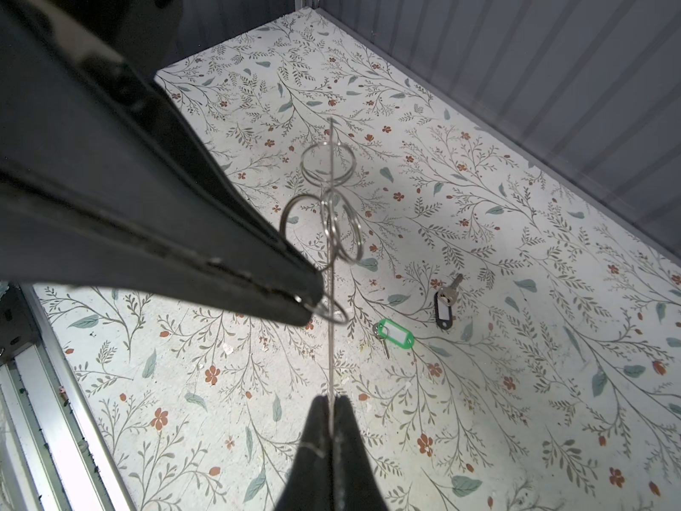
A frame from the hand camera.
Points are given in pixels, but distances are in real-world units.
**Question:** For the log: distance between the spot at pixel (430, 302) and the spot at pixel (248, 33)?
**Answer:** Measured in 3D, the distance from the spot at pixel (430, 302) to the spot at pixel (248, 33) is 65.4 centimetres.

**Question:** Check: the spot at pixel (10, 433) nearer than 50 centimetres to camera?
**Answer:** Yes

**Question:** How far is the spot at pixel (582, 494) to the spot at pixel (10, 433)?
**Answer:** The 3D distance between the spot at pixel (582, 494) and the spot at pixel (10, 433) comes to 60.1 centimetres.

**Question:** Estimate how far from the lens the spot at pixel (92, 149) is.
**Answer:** The camera sees the spot at pixel (92, 149) at a depth of 4.1 centimetres.

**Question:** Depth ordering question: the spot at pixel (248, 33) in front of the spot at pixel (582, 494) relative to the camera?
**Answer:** No

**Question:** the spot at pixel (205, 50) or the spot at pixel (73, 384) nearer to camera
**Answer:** Measured from the camera, the closer of the spot at pixel (205, 50) and the spot at pixel (73, 384) is the spot at pixel (73, 384).

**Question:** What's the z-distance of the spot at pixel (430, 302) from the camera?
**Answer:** In camera coordinates, the spot at pixel (430, 302) has a depth of 39.2 centimetres.

